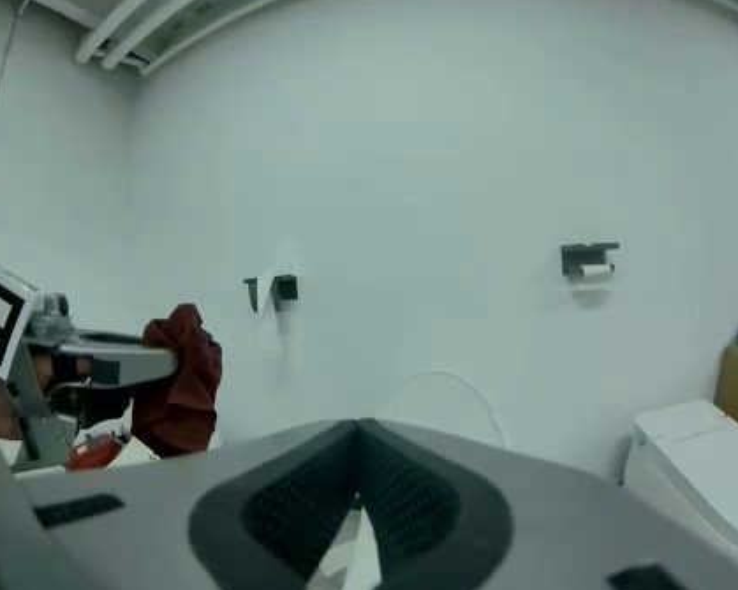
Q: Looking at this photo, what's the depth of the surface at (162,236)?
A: 117.0 cm.
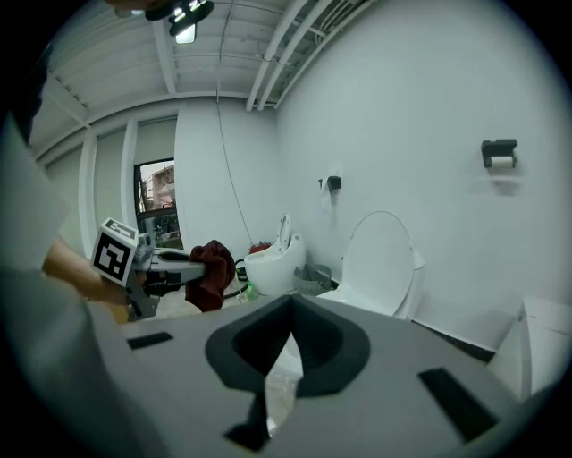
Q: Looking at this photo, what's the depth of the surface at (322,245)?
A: 144.4 cm.
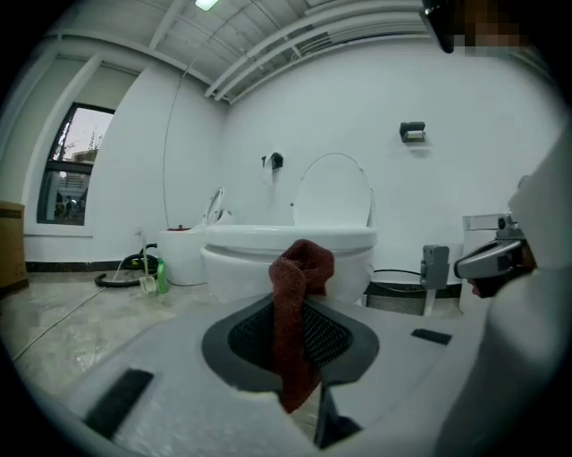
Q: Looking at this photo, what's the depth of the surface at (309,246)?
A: 11.2 cm.
